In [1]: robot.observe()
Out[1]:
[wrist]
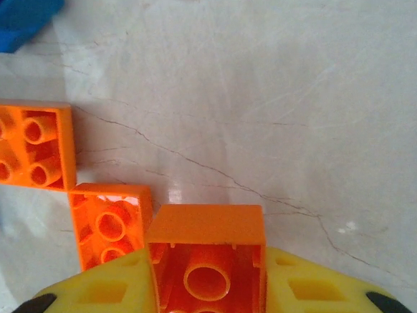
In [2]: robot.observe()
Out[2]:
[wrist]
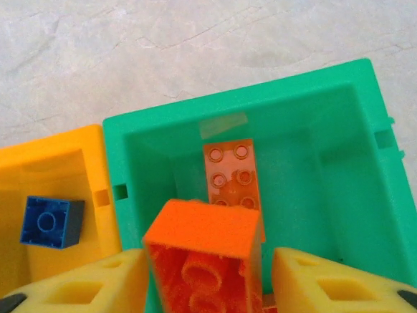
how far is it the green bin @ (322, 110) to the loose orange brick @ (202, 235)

9.8 centimetres

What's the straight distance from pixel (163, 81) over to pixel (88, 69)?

6.3 centimetres

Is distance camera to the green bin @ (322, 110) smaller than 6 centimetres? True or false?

false

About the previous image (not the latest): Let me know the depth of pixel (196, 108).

10.6 centimetres

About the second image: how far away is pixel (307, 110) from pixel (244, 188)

5.9 centimetres

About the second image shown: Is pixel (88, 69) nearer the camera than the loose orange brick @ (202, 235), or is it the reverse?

the loose orange brick @ (202, 235)

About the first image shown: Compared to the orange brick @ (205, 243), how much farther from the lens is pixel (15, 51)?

3.5 centimetres

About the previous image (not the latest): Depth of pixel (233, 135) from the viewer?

10.5 centimetres

